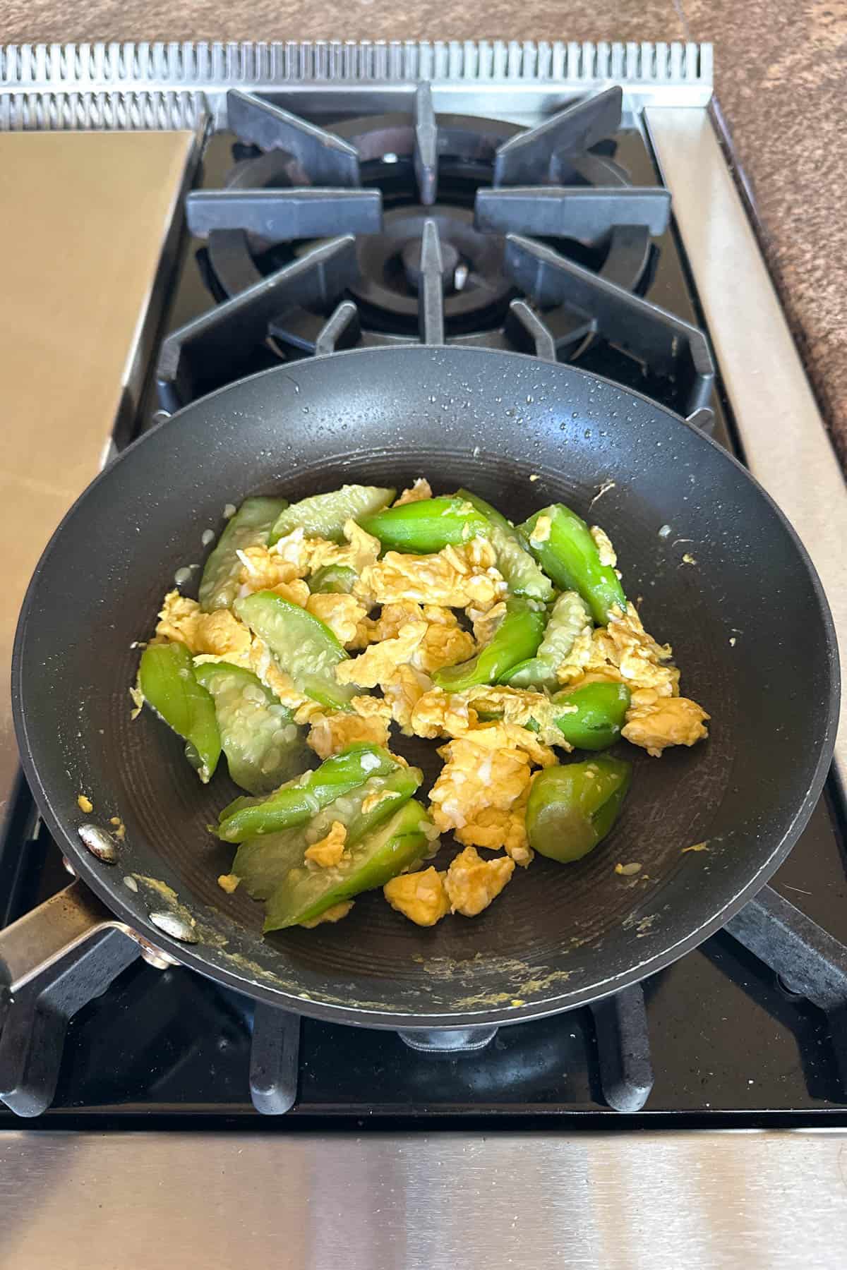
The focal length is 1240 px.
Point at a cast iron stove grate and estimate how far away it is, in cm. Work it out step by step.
Position in the image: (428, 245)
Edges: (188, 226), (653, 249)
Span in the image = sqrt((653 - 188)^2 + (249 - 226)^2) = 466 px
True span: about 24.5 cm
Distance from the camera = focal length * true span / span in the image = 1240 * 24.5 / 466 = 65.2 cm
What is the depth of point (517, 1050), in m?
0.447
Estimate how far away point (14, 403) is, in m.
0.622
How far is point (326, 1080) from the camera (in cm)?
44.0
